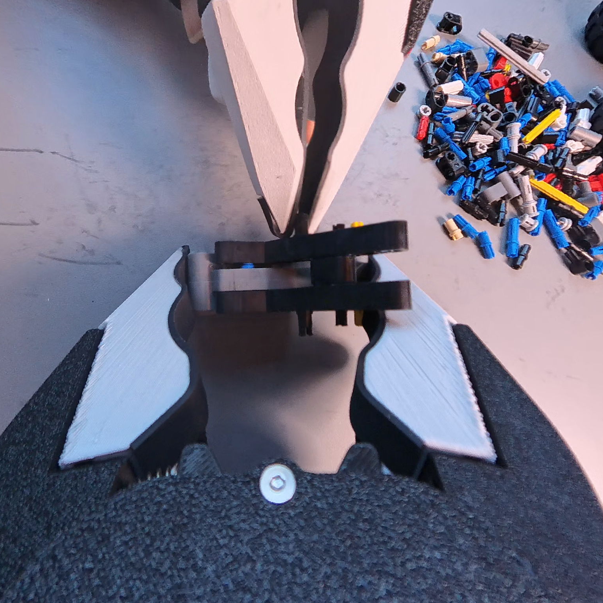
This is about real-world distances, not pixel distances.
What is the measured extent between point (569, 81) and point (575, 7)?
7.6cm

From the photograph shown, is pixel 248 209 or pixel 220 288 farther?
pixel 248 209

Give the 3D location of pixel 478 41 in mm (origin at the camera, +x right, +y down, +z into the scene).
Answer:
(121, -182, 216)

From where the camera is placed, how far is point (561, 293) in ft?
0.634

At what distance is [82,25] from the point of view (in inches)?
6.01

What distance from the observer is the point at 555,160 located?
0.201 meters

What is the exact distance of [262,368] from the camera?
0.148 m

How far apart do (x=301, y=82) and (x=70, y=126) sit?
130 mm

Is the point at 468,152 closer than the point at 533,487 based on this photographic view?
No

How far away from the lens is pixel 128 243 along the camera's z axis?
14.2cm

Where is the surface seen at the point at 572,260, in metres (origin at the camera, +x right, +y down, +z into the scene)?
(0.155, -0.025, 0.193)

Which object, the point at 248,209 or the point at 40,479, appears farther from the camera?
the point at 248,209

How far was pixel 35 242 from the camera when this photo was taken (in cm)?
13.2

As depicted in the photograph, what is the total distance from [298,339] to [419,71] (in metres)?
0.189

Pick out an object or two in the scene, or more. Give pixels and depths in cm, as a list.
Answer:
- assembly (336, 241): 9.6 cm

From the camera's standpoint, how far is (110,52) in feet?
0.505

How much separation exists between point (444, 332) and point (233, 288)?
0.068 m

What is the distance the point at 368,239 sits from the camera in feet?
0.298
